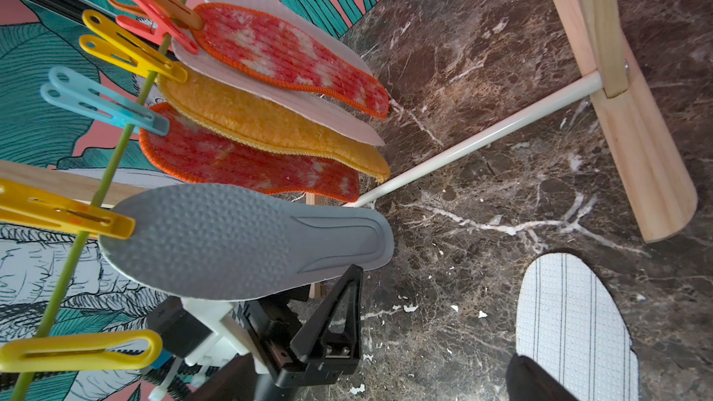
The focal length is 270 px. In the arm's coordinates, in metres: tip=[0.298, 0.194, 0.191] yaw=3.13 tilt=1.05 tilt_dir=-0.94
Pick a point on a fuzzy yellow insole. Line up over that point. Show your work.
Fuzzy yellow insole: at (247, 118)
Where the gripper would land: (541, 335)
Gap right in the image ≈ -0.139 m
Gap up in the image ≈ 0.158 m
Image right, in the arm's axes = (cos(yaw), sin(yaw)) = (cos(3.13), sin(3.13)) = (-1.000, 0.012)
Image up, in the arm's axes = (-sin(yaw), cos(yaw)) = (-0.012, -1.000)
Move = gap right · image right + gap up · image up = -0.139 · (-1.000, 0.012) + 0.158 · (-0.012, -1.000) = (0.137, -0.160) m
New position = tip + move = (0.298, 0.194) + (0.137, -0.160) = (0.435, 0.034) m
Length of the move = √(0.137² + (-0.160)²) = 0.211 m
Lined up before moving (within 0.02 m)? 0.211 ≥ 0.02, so no
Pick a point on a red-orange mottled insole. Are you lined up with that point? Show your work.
Red-orange mottled insole: at (194, 155)
Where the gripper would land: (541, 335)
Gap right in the image ≈ -0.152 m
Gap up in the image ≈ 0.121 m
Image right, in the arm's axes = (cos(yaw), sin(yaw)) = (cos(3.13), sin(3.13)) = (-1.000, 0.012)
Image up, in the arm's axes = (-sin(yaw), cos(yaw)) = (-0.012, -1.000)
Move = gap right · image right + gap up · image up = -0.152 · (-1.000, 0.012) + 0.121 · (-0.012, -1.000) = (0.151, -0.123) m
New position = tip + move = (0.298, 0.194) + (0.151, -0.123) = (0.449, 0.071) m
Length of the move = √(0.151² + (-0.123)²) = 0.195 m
Lined up (within 0.02 m)? 0.195 ≥ 0.02, so no
